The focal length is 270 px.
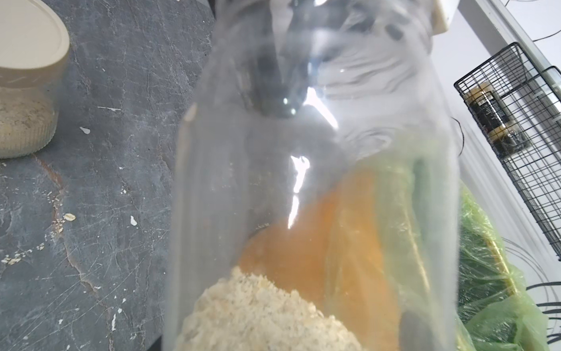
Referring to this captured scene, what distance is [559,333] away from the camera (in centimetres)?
41.5

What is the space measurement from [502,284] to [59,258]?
1.519 ft

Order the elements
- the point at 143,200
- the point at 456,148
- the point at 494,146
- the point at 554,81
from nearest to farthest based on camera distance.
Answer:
1. the point at 143,200
2. the point at 494,146
3. the point at 554,81
4. the point at 456,148

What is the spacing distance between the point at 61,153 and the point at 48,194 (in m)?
0.047

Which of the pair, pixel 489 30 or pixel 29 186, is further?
pixel 489 30

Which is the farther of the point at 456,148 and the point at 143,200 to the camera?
the point at 456,148

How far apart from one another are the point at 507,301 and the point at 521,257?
0.281m

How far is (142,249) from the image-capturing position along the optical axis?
1.041 ft

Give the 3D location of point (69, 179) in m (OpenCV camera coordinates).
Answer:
(-0.225, 0.004, 0.302)

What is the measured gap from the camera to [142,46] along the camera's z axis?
0.442 meters

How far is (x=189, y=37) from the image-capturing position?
0.522 metres

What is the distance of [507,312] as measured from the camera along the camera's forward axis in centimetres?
25.2

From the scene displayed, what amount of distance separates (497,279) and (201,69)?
53.9cm

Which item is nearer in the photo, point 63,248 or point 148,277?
point 63,248

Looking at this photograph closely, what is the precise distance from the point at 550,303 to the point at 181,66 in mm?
743

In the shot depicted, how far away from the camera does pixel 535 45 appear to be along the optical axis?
0.473 metres

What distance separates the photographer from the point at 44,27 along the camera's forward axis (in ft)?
0.729

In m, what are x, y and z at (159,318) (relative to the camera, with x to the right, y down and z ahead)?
(-0.129, 0.144, 0.297)

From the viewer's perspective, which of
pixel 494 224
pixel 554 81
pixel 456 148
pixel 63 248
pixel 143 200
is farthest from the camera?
pixel 456 148

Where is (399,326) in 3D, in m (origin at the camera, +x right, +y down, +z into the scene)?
(0.034, 0.040, 0.074)

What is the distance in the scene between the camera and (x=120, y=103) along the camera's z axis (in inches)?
14.78

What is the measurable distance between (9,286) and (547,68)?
752mm

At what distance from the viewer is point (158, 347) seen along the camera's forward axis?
0.257 ft
